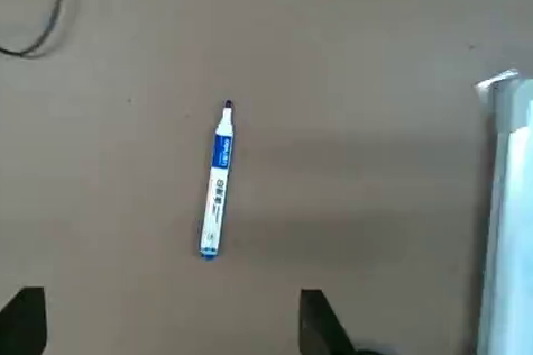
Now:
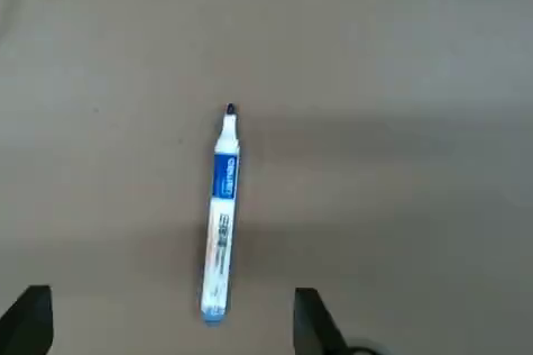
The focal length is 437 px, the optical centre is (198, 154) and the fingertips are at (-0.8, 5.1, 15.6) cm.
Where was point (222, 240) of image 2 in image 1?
[218, 198]
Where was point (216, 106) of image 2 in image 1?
[217, 101]
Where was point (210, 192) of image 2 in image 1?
[210, 163]
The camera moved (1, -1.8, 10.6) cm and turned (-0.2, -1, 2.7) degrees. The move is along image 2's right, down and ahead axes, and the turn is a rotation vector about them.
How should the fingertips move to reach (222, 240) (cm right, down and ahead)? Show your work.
Match in image 1: (218, 198)
Lens distortion: small
With the camera's turn undone = (218, 198) rotated by (0.2, 1, -2.7) degrees = (228, 195)
Shift in y = 195 - 240 = -45 px
Pixels from centre = 195 - 154 = 41 px
Depth = (focal length × move down - pixels from centre × move ahead) / shift = (437 × (-1.8) - 41 × 10.6) / (-45) = (-786.6 - 434.6) / (-45) = -1221.2 / (-45) = 27.1 cm
Right of the camera = (x - centre x) × depth / focal length = (222 - 198) × 27.1 / 437 = 1.5 cm
Down from the camera = (y - centre y) × depth / focal length = (240 - 154) × 27.1 / 437 = 5.3 cm
Offset = (right, down, depth) - fingertips = (1.5, 5.3, 27.1) - (-0.8, 5.1, 15.6) = (2.3, 0.2, 11.5) cm
Would the fingertips close on that exact spot? no
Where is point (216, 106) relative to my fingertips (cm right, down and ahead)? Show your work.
Match in image 1: (217, 101)
Lens distortion: small
With the camera's turn undone = (217, 101) rotated by (0.2, 1, -2.7) degrees = (222, 98)
Shift in y = 98 - 106 = -8 px, too small to triangulate
Estimated depth ≈ 27.2 cm
Right of the camera = (x - centre x) × depth / focal length = (216 - 198) × 27.2 / 437 = 1.1 cm
Down from the camera = (y - centre y) × depth / focal length = (106 - 154) × 27.2 / 437 = -3.0 cm
Offset = (right, down, depth) - fingertips = (1.1, -3.0, 27.2) - (-0.8, 5.1, 15.6) = (1.9, -8.1, 11.6) cm
Would the fingertips close on that exact spot? no
